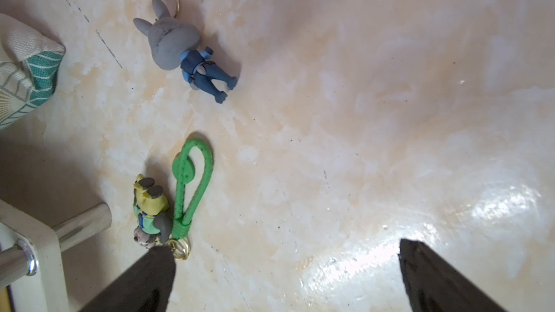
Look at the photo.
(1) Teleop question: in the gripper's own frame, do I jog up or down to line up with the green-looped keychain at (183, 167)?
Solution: Down.
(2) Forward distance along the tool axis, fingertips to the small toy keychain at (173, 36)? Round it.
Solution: Around 0.10 meters.
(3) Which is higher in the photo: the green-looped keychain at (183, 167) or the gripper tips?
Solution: The green-looped keychain at (183, 167).
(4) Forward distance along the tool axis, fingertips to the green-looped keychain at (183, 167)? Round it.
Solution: Around 0.10 meters.
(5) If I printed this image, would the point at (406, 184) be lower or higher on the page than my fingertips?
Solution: Higher.
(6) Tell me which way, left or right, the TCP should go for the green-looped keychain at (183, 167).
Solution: Left.
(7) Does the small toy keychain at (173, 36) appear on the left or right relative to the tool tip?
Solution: Left.
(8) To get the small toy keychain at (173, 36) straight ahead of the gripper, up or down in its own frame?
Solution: Up.
